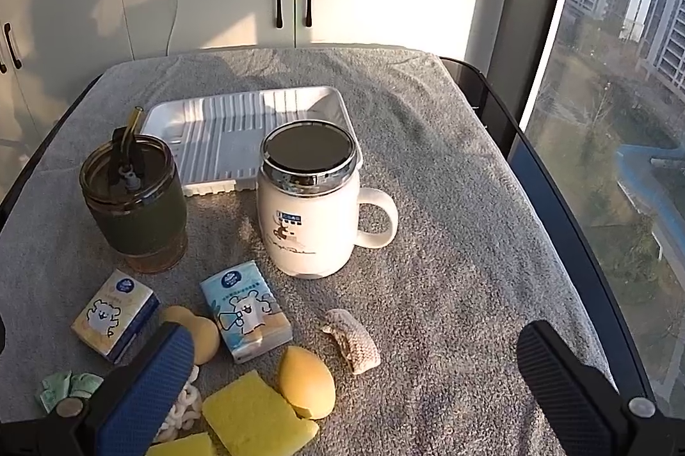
The yellow sponge @ [258, 428] is at a depth of 23.6 centimetres.
In reality, the white mug is 9.3 centimetres wide.
The longest side of the white mug is approximately 13.0 centimetres.
